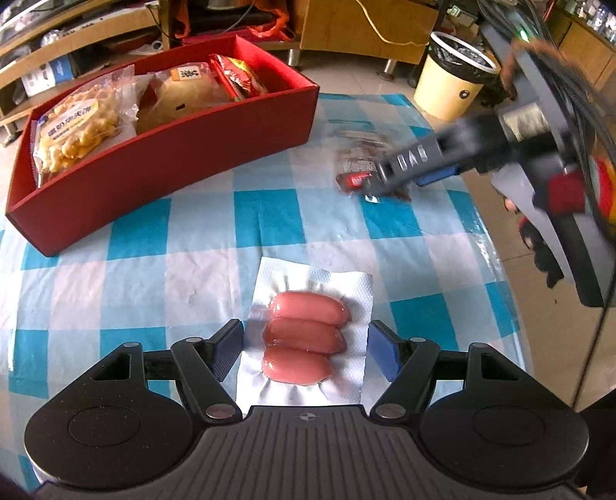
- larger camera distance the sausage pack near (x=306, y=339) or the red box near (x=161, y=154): The red box
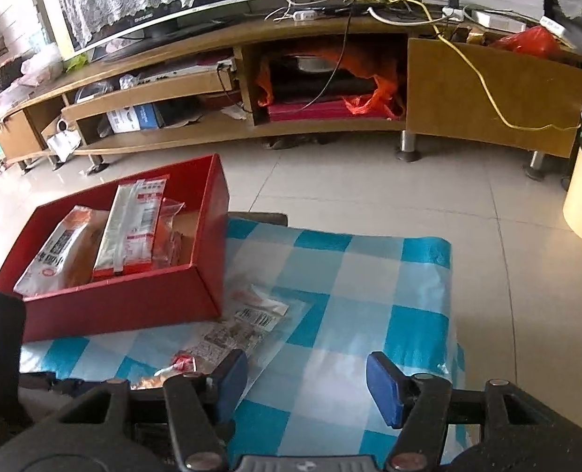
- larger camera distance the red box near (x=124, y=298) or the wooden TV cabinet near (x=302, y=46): The wooden TV cabinet
